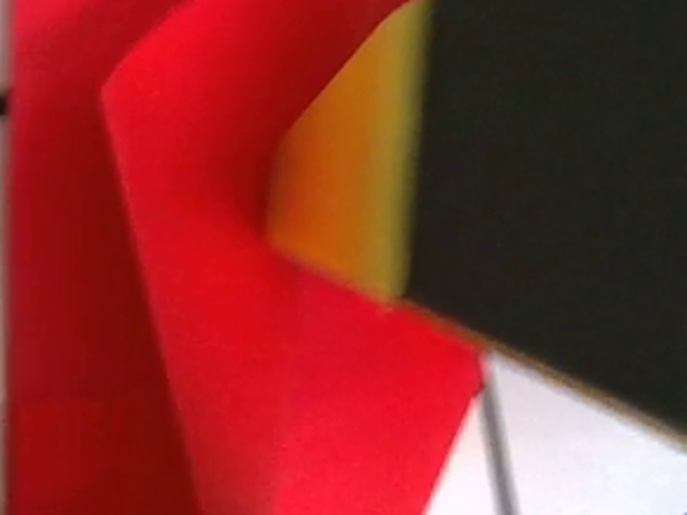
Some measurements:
Straight-line distance, the surface at (478, 337) to the surface at (483, 201): 0.6 in.
Measured from the camera, the farther of the surface at (88, 295) and the surface at (483, 201) is the surface at (88, 295).
From the lens, the surface at (441, 85) is about 4.1 in away.
Along the camera's viewing axis, the surface at (351, 205) is 4.4 in out.
Along the camera's viewing axis, the surface at (478, 337) is 3.8 in out.
The surface at (568, 161) sits 3.8 in from the camera.
